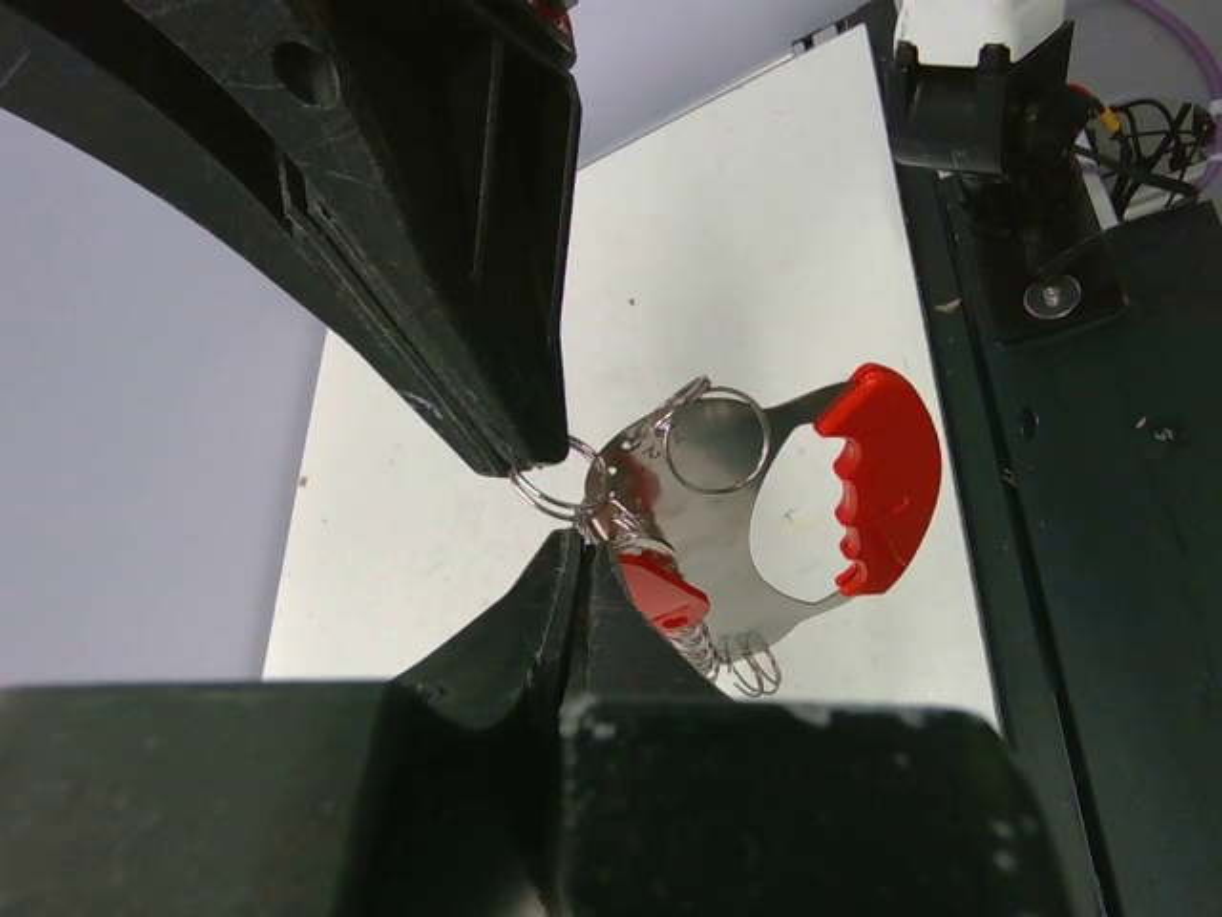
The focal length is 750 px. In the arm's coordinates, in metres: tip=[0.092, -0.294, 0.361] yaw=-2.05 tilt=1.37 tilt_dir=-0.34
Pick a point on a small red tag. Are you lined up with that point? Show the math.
Small red tag: pixel (659, 589)
Where the gripper would land if lowered straight down: (680, 599)
Offset right in the picture ≈ -0.001 m
Offset up in the picture ≈ 0.000 m
Picture right, in the arm's axes = (cos(yaw), sin(yaw)) = (cos(-2.05), sin(-2.05)) = (-0.461, -0.887)
Picture up, in the arm's axes = (-sin(yaw), cos(yaw)) = (0.887, -0.461)
Move = offset right × picture right + offset up × picture up = -0.001 × (-0.461, -0.887) + 0.000 × (0.887, -0.461) = (0.000, 0.001) m
New position = tip + move = (0.092, -0.294) + (0.000, 0.001) = (0.092, -0.293) m
Distance to move = √(0.000² + 0.001²) = 0.001 m
Lined up (within 0.02 m)? 0.001 < 0.02, so yes
